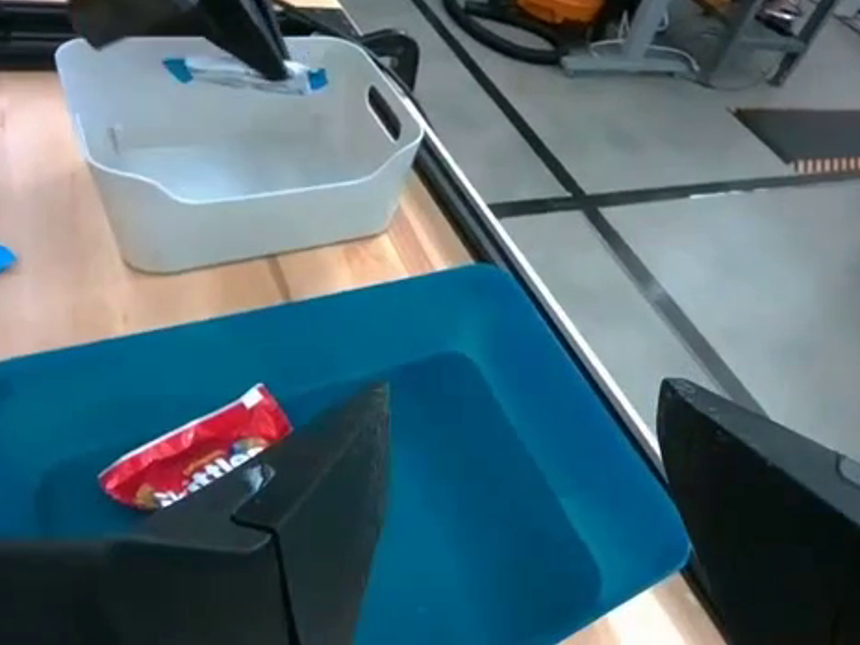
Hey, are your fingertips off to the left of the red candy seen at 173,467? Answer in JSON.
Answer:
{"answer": false}
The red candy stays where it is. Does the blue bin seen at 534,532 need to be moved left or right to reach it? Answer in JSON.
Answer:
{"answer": "left"}
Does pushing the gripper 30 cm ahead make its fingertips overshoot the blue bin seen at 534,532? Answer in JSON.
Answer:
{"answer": true}
